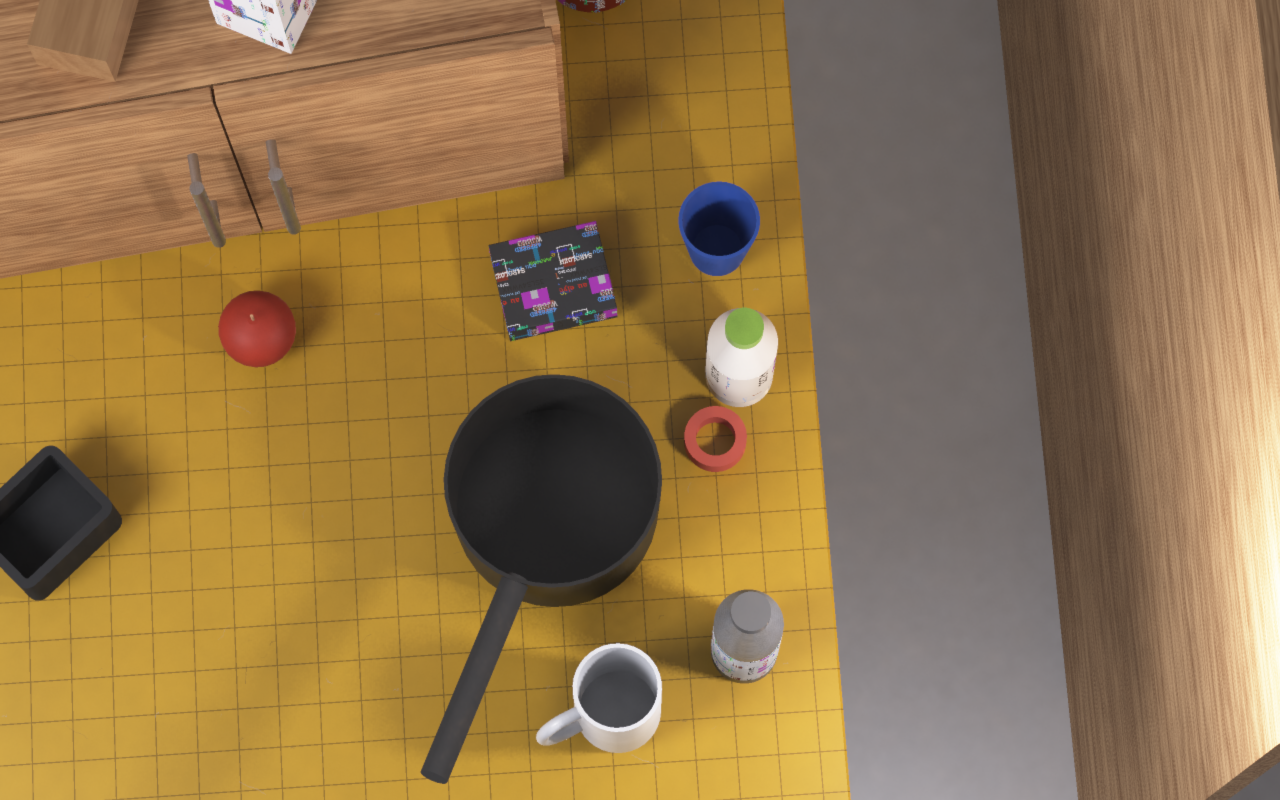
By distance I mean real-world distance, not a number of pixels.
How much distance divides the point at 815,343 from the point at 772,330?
889 mm

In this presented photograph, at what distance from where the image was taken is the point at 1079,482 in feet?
10.404

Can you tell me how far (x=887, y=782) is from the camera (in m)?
3.328

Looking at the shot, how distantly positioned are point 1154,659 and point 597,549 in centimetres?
52.1

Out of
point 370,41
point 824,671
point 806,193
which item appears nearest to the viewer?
point 370,41

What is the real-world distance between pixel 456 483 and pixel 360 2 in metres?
0.421

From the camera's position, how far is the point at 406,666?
8.534 feet

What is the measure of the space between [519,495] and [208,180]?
355 millimetres

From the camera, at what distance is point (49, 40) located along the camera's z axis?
234.6 centimetres

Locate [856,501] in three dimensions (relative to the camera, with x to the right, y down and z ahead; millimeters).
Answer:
(225, 106, 3400)

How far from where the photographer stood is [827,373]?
11.268ft

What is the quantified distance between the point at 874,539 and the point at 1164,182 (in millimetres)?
861

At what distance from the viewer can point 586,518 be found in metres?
2.627

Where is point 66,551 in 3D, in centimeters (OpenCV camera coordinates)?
(-45.1, 11.9, 257.1)

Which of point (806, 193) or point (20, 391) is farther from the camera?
point (806, 193)

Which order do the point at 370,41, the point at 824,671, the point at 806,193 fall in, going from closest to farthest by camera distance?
the point at 370,41
the point at 824,671
the point at 806,193

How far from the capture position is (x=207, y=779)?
101.54 inches

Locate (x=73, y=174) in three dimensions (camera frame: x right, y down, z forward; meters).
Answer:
(-0.428, -0.170, 2.470)

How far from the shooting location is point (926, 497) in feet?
11.160

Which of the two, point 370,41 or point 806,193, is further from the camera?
point 806,193

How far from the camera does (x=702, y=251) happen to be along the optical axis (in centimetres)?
268.2

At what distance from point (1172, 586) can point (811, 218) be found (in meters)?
0.892
